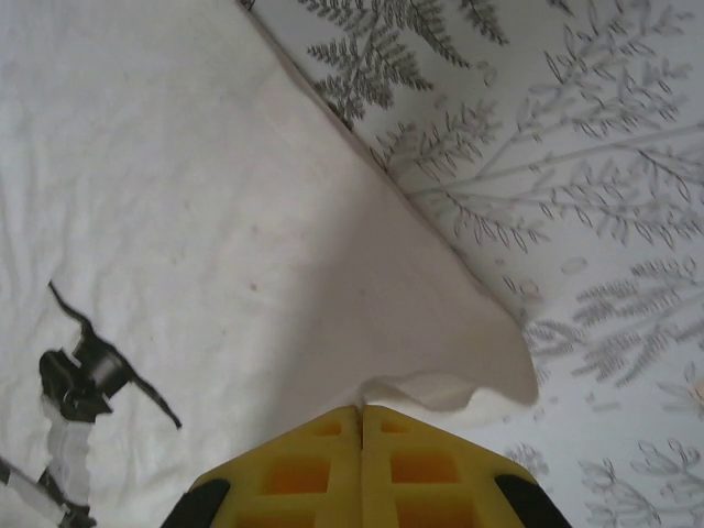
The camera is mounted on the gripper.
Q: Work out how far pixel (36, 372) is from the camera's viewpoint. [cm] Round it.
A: 30
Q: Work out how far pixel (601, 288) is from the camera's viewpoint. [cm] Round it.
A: 14
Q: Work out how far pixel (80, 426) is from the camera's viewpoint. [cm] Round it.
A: 30
